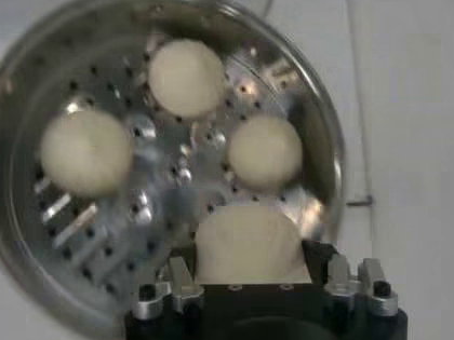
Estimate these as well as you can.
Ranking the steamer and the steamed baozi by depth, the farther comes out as the steamed baozi.
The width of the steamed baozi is 7.5cm.
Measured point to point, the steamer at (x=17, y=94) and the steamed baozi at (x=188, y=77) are 14.4cm apart.
